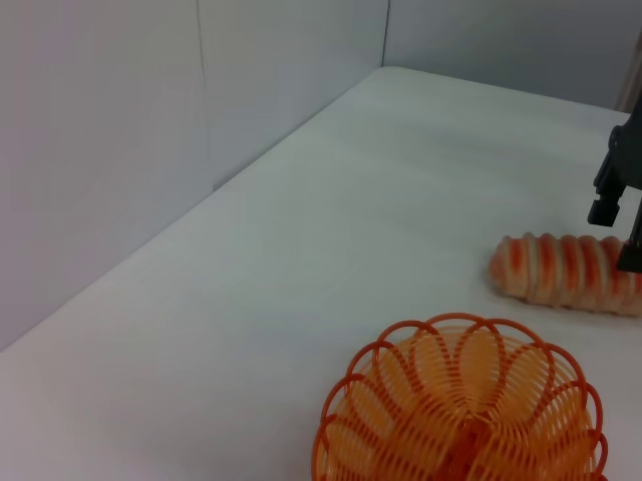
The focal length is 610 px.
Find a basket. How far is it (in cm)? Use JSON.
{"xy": [471, 398], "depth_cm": 39.0}
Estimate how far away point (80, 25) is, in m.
0.399
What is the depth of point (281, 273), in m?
0.501
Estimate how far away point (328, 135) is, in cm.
70.4
